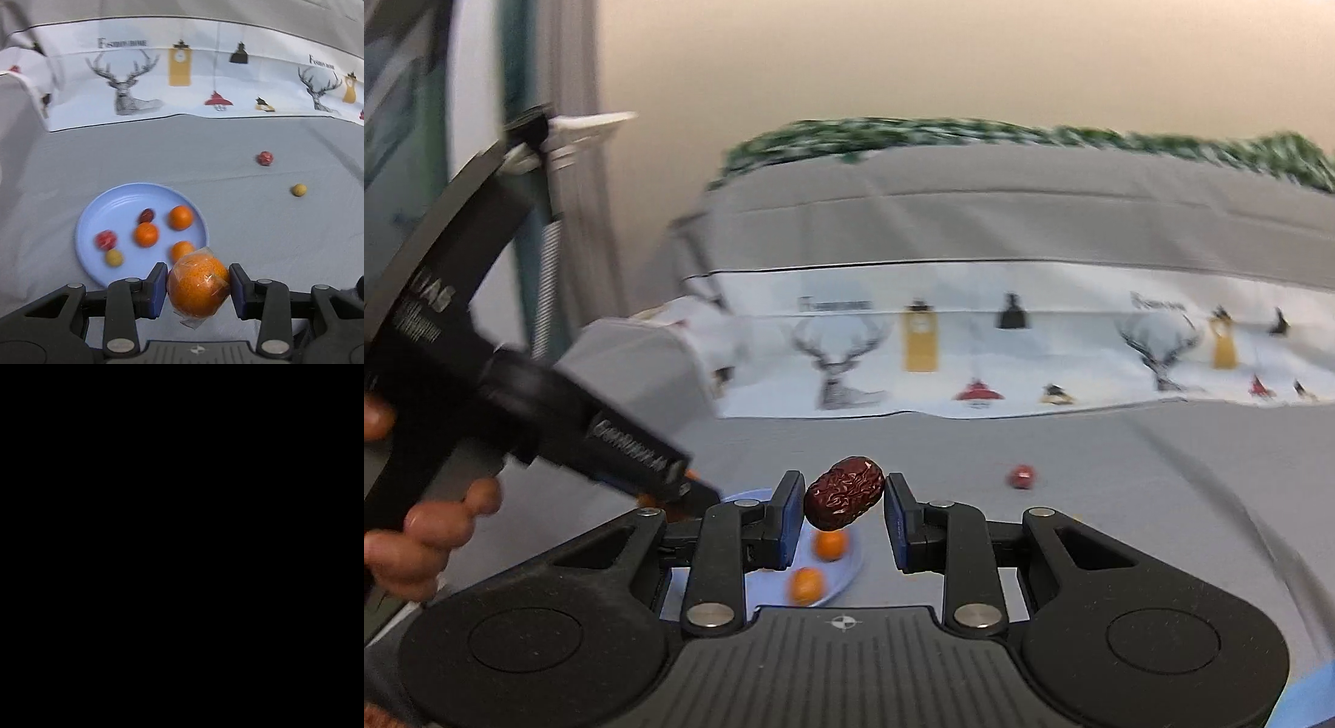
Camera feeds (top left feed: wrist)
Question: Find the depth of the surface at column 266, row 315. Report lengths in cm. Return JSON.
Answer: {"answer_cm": 7.1}

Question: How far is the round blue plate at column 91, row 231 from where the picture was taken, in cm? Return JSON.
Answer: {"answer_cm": 38.1}

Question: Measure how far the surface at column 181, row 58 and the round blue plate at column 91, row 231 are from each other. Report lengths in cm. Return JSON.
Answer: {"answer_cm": 51.0}

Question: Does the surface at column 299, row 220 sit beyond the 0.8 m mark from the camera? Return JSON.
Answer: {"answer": false}

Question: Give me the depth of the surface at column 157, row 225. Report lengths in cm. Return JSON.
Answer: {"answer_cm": 41.2}

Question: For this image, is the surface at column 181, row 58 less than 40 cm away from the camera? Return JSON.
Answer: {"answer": false}

